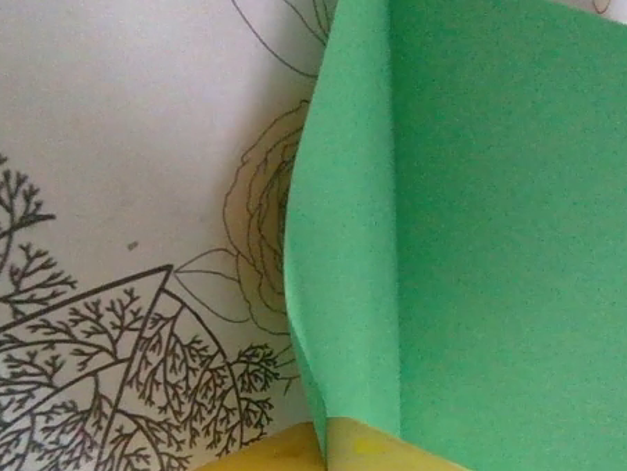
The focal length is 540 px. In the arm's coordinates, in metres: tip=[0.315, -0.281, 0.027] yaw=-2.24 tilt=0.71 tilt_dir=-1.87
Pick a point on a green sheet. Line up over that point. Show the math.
Green sheet: pixel (521, 236)
Spot straight below the gripper: (297, 426)
Offset right in the image ≈ 0.032 m
Offset up in the image ≈ 0.035 m
Image right, in the arm's axes = (cos(yaw), sin(yaw)) = (cos(-2.24), sin(-2.24)) = (-0.620, -0.784)
Image up, in the arm's axes = (-sin(yaw), cos(yaw)) = (0.784, -0.620)
Move = offset right × image right + offset up × image up = 0.032 × (-0.620, -0.784) + 0.035 × (0.784, -0.620) = (0.008, -0.047) m
New position = tip + move = (0.315, -0.281) + (0.008, -0.047) = (0.323, -0.328) m
Length of the move = √(0.008² + (-0.047)²) = 0.048 m
Lined up to begin with (within 0.02 m)? 0.048 ≥ 0.02, so no
